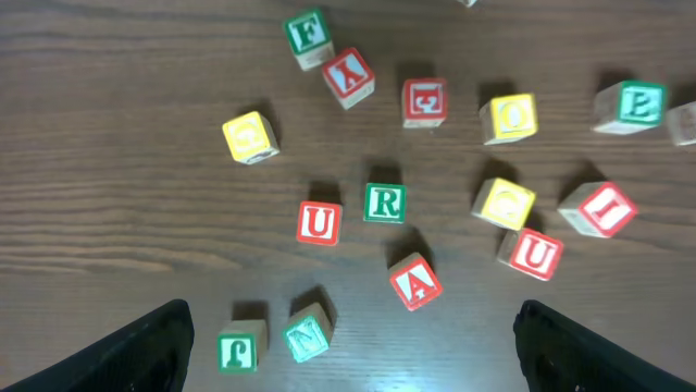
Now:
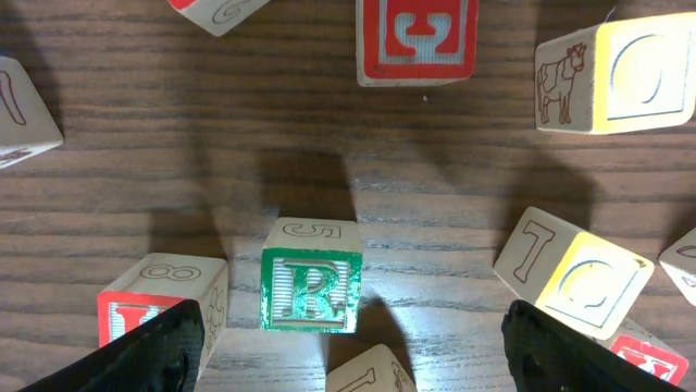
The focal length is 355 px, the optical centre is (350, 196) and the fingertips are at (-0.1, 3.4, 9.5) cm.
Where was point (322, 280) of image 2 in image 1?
[390, 198]
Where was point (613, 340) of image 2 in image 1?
[522, 231]
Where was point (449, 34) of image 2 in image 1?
[436, 102]
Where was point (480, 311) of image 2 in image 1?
[466, 236]
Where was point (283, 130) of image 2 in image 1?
[371, 146]
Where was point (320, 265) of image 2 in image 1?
[389, 191]
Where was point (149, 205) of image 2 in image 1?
[310, 179]
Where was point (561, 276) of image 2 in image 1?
[492, 198]
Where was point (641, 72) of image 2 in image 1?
[511, 115]
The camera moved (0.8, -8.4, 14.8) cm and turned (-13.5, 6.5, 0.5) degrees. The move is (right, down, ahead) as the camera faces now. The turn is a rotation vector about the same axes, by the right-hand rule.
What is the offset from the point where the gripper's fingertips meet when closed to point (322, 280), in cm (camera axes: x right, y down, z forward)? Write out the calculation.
Match in image 1: (390, 198)
Lens distortion: small
Without the rotation = (390, 198) rotated by (13.5, -6.5, -0.5) degrees = (350, 113)
Shift in y = 113 - 280 = -167 px
Pixels from centre = 113 - 196 = -83 px
Depth = (focal length · move down - pixels from centre · move ahead) / shift = (355 · (-8.4) - (-83) · 14.8) / (-167) = (-2982 - (-1228.4)) / (-167) = -1753.6 / (-167) = 10.5 cm
Right of the camera = (x - centre x) · depth / focal length = (322 - 350) · 10.5 / 355 = -0.8 cm
Down from the camera = (y - centre y) · depth / focal length = (280 - 196) · 10.5 / 355 = 2.5 cm
Offset = (right, down, depth) - fingertips = (-0.8, 2.5, 10.5) - (-0.1, 3.4, 9.5) = (-0.7, -0.9, 1.0) cm
Would the fingertips close on that exact spot? maybe
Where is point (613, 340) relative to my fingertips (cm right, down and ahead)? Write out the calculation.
Match in image 1: (522, 231)
Lens distortion: small
Without the rotation = (522, 231) rotated by (13.5, -6.5, -0.5) degrees = (475, 146)
Shift in y = 146 - 340 = -194 px
Pixels from centre = 146 - 196 = -50 px
Depth = (focal length · move down - pixels from centre · move ahead) / shift = (355 · (-8.4) - (-50) · 14.8) / (-194) = (-2982 - (-740)) / (-194) = -2242 / (-194) = 11.6 cm
Right of the camera ≈ 8.8 cm
Down from the camera ≈ 4.7 cm
Offset = (right, down, depth) - fingertips = (8.8, 4.7, 11.6) - (-0.1, 3.4, 9.5) = (8.9, 1.3, 2.1) cm
Would the fingertips close on that exact spot? no
